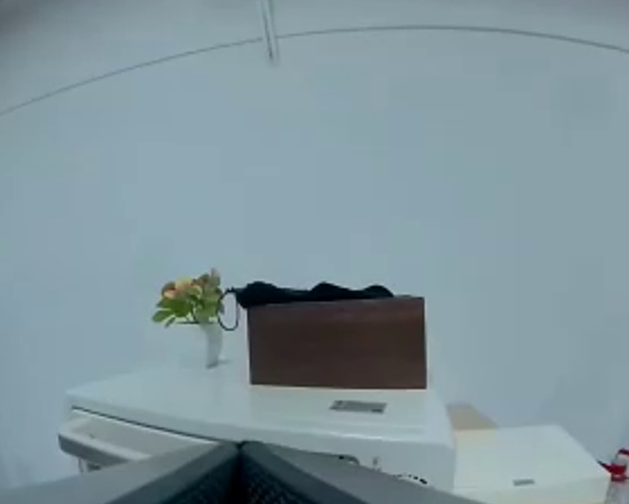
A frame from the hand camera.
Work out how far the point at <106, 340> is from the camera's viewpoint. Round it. 110 cm
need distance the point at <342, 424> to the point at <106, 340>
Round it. 118 cm
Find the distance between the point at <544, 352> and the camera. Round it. 107 cm
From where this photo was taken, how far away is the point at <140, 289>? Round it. 113 cm
